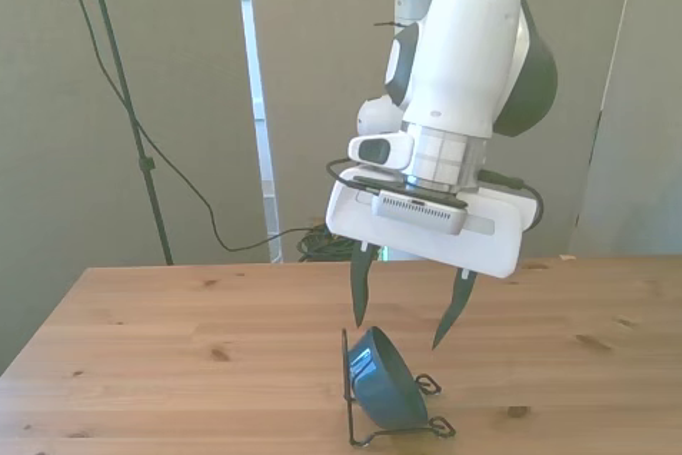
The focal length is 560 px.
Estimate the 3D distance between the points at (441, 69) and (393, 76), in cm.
7.9
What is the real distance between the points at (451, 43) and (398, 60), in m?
0.081
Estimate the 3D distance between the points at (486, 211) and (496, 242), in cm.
3.2
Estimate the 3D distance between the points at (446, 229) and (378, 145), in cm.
10.6
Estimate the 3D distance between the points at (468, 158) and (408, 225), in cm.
8.9
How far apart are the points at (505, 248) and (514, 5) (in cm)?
21.1
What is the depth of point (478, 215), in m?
0.543
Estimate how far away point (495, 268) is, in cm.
55.1
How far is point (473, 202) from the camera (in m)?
0.538
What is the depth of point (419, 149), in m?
0.516
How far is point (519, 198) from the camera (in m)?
0.537
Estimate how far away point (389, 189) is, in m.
0.559
